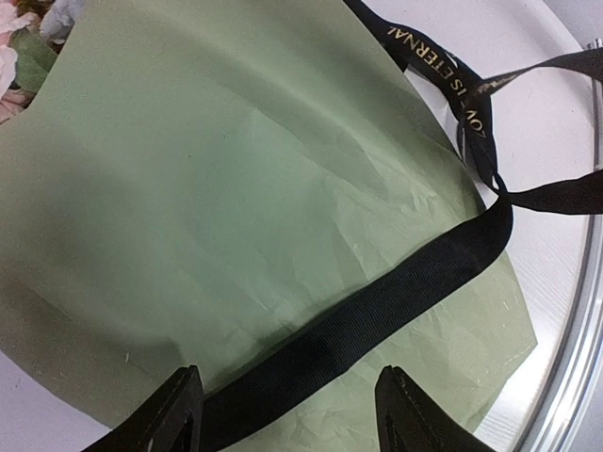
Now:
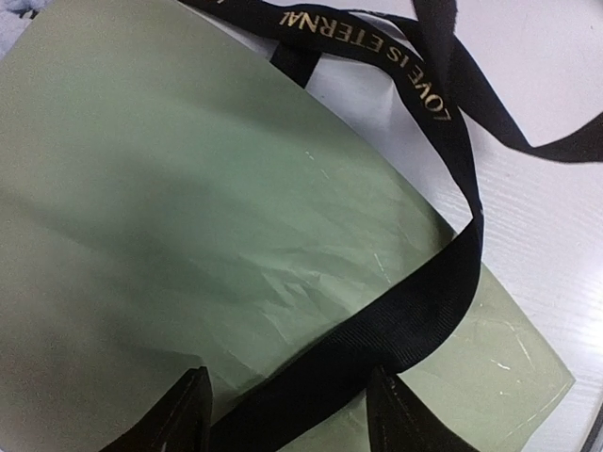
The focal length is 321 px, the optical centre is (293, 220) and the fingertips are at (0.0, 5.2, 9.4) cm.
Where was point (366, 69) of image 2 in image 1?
[432, 88]
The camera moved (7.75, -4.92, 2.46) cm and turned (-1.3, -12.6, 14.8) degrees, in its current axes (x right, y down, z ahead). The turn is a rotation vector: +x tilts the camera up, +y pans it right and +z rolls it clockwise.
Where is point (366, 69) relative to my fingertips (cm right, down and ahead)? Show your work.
Same point in image 1: (432, 88)
Lens distortion: too large to triangulate
Depth by eye ≈ 15.7 cm
Right of the camera ≈ 3.9 cm
Down from the camera ≈ -8.1 cm
Offset = (right, down, depth) - fingertips = (3.9, -8.1, 15.7) - (0.0, 5.2, 9.4) = (3.9, -13.3, 6.3) cm
Between the fingers? no
